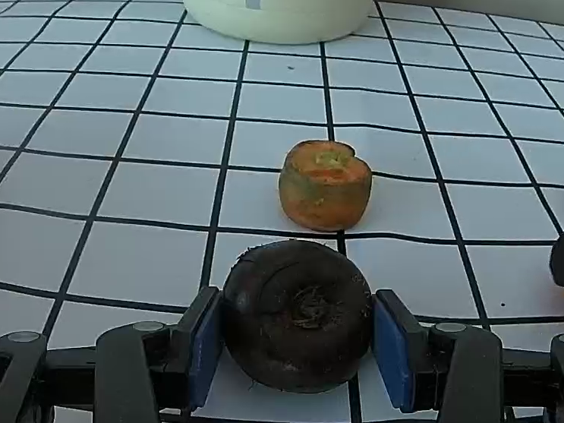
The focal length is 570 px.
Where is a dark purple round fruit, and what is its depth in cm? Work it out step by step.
Location: (297, 301)
Edges: (296, 240), (296, 391)
Apparent span = 391 - 240 = 151 px
True span: about 3.8 cm
Distance from the camera = focal length * true span / apparent span = 570 * 3.8 / 151 = 14.3 cm
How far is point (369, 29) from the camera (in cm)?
38.3
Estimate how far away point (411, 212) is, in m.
0.225
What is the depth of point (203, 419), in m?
0.142
